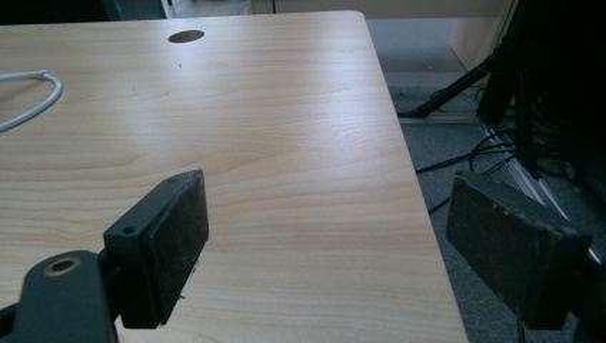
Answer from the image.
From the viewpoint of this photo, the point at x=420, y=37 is 201.3 centimetres away.
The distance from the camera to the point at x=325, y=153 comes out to 22.9 centimetres.
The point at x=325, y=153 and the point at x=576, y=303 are 17.4 centimetres apart.
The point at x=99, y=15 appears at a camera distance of 131.5 centimetres.
